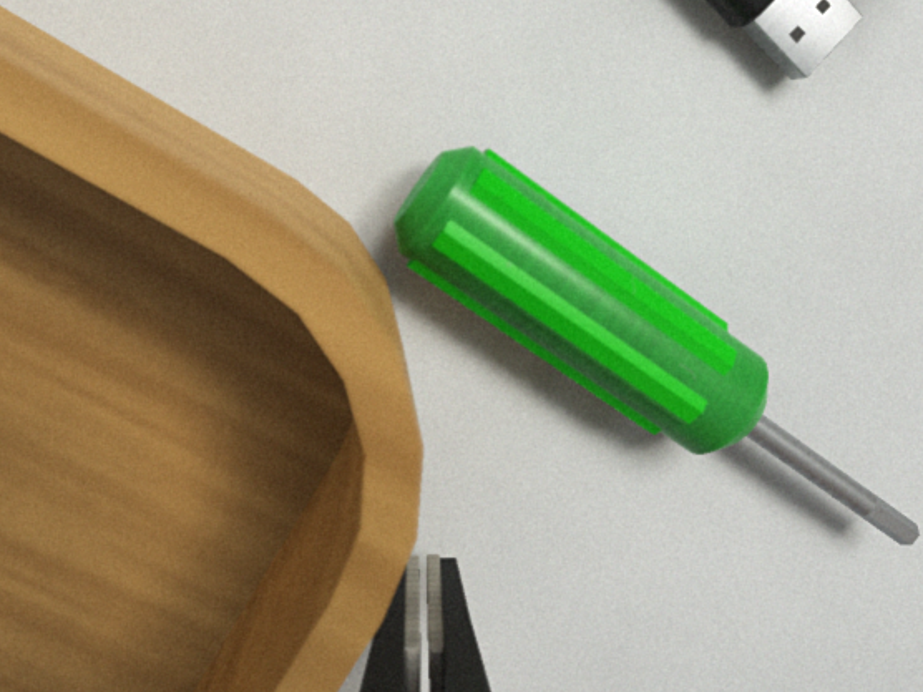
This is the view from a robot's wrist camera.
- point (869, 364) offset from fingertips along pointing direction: 0.016 m
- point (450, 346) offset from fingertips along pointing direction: 0.012 m
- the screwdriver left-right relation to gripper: right
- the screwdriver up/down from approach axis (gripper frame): up 0.043 m
